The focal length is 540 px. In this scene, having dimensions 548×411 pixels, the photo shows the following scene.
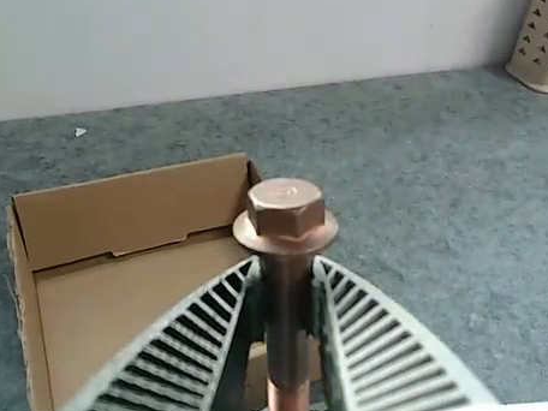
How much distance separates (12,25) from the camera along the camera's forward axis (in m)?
0.426

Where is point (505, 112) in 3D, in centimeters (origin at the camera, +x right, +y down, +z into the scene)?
(24.7, -9.9, 56.5)

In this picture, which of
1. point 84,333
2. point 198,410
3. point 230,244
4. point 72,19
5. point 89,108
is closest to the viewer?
point 198,410

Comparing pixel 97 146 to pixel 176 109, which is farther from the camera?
pixel 176 109

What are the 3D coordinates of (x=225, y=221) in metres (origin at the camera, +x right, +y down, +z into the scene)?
(-0.035, 0.012, 0.391)

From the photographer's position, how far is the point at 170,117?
1.631ft

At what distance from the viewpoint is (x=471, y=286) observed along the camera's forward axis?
1.246ft

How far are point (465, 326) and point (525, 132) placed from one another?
0.273 metres

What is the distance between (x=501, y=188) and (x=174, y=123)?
29.6cm

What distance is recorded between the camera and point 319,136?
49.8cm

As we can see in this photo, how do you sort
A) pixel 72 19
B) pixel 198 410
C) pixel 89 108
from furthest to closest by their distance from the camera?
pixel 89 108
pixel 72 19
pixel 198 410

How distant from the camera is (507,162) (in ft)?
1.627

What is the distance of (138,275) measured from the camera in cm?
36.0

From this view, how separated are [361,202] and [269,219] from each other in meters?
0.331

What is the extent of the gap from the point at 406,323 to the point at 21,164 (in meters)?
0.401

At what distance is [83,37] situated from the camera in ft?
1.480

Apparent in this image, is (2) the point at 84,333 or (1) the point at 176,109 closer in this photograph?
(2) the point at 84,333

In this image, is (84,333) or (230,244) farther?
(230,244)

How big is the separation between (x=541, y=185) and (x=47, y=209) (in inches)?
15.75

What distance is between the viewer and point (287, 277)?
0.118 m

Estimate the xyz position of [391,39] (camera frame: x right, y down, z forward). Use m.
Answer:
(0.124, -0.176, 0.563)

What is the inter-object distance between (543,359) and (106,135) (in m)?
0.373

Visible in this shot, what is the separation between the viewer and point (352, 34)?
541 millimetres
